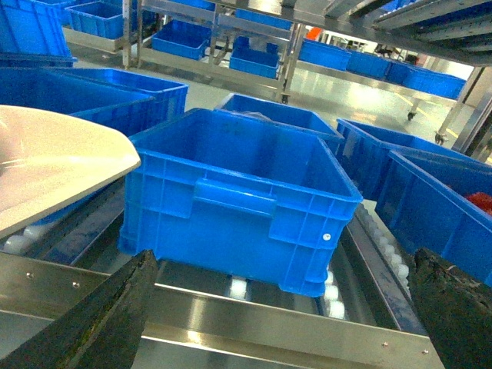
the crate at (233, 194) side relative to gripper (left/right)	left
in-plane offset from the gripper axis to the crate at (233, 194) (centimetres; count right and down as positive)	-3.4, 11.9
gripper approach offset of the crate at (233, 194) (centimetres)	23.9
